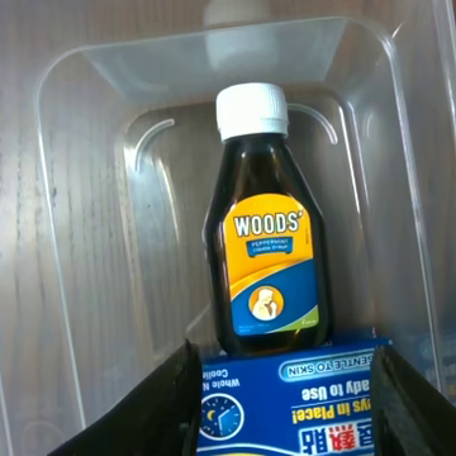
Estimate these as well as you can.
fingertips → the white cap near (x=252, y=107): 115 millimetres.
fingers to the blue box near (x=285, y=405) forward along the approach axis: 46 millimetres.
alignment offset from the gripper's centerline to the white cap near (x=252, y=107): 15 millimetres left; 45 millimetres up.
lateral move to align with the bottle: 10 millimetres left.
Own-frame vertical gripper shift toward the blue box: Down.
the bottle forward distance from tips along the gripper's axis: 78 millimetres.
